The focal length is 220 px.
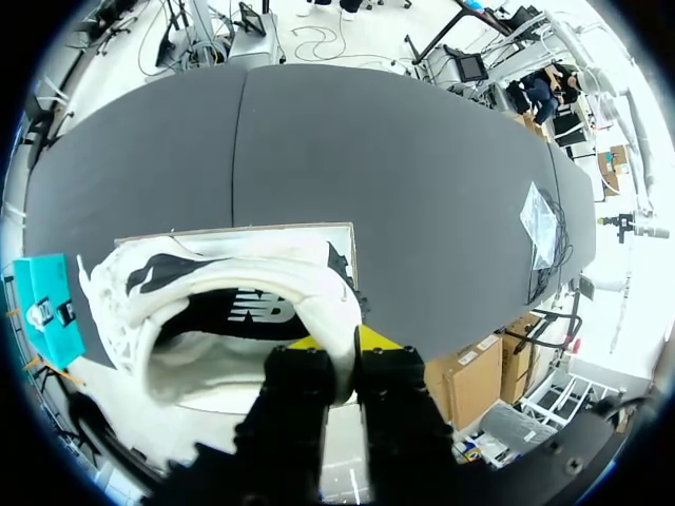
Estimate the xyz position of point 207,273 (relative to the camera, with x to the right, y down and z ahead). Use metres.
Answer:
(-0.071, 0.013, 0.101)

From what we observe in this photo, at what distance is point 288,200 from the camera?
1.208ft

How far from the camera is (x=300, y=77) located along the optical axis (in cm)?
35.8

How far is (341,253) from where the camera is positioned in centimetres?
29.0

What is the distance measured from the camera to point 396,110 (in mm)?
410

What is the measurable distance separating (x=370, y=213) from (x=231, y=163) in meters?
0.271

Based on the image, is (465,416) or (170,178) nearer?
(170,178)

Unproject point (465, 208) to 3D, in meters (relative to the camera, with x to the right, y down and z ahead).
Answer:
(0.291, -0.095, 0.460)

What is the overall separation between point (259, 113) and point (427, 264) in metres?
0.451

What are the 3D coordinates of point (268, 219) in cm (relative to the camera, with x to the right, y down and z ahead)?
(-12.5, -4.9, 36.2)

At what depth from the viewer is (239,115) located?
337mm

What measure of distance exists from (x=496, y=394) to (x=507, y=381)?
0.236 m

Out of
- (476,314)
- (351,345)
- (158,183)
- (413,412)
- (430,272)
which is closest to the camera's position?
(413,412)

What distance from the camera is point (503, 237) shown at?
0.502 meters

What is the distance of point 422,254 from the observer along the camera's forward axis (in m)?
0.434

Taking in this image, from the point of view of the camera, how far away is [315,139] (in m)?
0.374

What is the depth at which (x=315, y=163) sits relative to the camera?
377mm

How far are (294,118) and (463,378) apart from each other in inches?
58.75

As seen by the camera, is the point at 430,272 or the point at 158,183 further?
the point at 430,272

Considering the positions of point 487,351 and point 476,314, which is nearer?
point 476,314

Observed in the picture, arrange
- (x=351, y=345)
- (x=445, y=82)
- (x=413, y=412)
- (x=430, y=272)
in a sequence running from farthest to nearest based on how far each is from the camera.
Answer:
(x=445, y=82)
(x=430, y=272)
(x=351, y=345)
(x=413, y=412)

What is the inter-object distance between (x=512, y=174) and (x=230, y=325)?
0.768m

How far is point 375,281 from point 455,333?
0.878 ft
